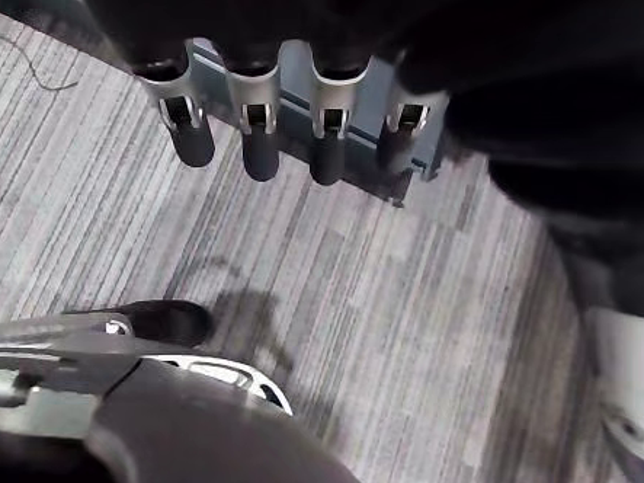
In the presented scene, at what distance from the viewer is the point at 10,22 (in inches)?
22.15

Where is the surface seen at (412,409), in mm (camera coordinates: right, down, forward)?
(129, 240, 617)

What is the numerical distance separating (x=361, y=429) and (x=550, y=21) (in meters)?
0.608

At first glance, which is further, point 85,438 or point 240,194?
point 240,194

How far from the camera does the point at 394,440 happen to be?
1.976 ft

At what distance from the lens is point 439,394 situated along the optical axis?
63.3cm

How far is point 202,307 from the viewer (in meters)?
0.566

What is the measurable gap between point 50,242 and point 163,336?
0.179 m

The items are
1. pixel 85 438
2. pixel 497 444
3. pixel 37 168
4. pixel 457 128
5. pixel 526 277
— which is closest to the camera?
pixel 457 128

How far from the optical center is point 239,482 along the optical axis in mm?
92

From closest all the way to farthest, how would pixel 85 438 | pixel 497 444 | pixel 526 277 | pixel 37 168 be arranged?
pixel 85 438 < pixel 37 168 < pixel 497 444 < pixel 526 277

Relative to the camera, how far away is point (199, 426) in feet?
0.360

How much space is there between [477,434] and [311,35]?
2.233 feet

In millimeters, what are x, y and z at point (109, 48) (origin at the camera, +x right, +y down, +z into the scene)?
(-274, -247, 591)

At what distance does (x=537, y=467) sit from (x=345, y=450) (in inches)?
12.21

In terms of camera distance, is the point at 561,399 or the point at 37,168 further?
the point at 561,399

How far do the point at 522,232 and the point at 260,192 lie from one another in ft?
1.394

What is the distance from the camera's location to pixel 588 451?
68.8 centimetres

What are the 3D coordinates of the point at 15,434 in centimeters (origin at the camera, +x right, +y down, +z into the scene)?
(-7.8, 4.9, 10.7)

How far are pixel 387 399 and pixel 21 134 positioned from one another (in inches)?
22.88

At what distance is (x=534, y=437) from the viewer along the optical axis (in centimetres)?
66.4

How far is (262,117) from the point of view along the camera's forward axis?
14.9 cm

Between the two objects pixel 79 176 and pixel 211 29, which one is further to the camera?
pixel 79 176
